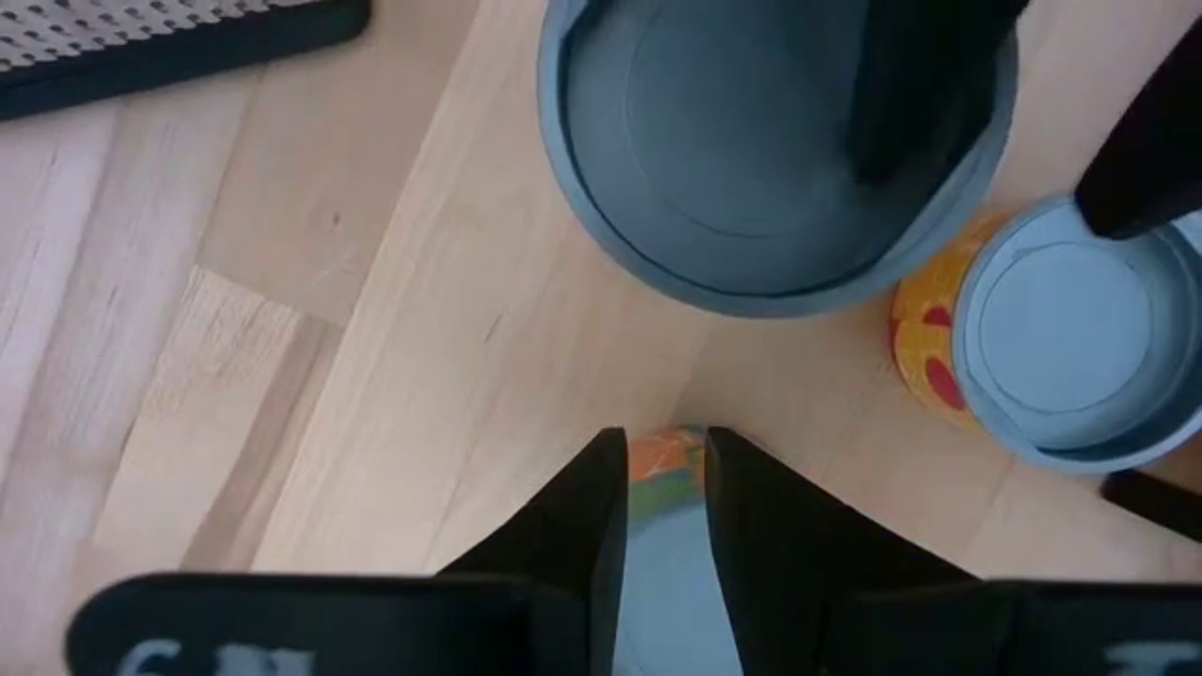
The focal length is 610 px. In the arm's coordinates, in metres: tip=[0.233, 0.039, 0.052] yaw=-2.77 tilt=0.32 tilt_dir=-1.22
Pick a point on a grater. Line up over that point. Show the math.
Grater: pixel (89, 49)
Going straight down, the gripper lands at: (641, 405)
Gap right in the picture ≈ -0.142 m
Gap up in the picture ≈ 0.094 m
Picture right, in the arm's axes = (cos(yaw), sin(yaw)) = (cos(-2.77), sin(-2.77)) = (-0.932, -0.363)
Picture up, in the arm's axes = (-sin(yaw), cos(yaw)) = (0.363, -0.932)
Move = gap right × picture right + gap up × picture up = -0.142 × (-0.932, -0.363) + 0.094 × (0.363, -0.932) = (0.166, -0.036) m
Goal = tip + move = (0.233, 0.039) + (0.166, -0.036) = (0.399, 0.003) m
Distance to move = √(0.166² + (-0.036)²) = 0.170 m
Lined up to begin with (within 0.02 m)? 0.170 ≥ 0.02, so no
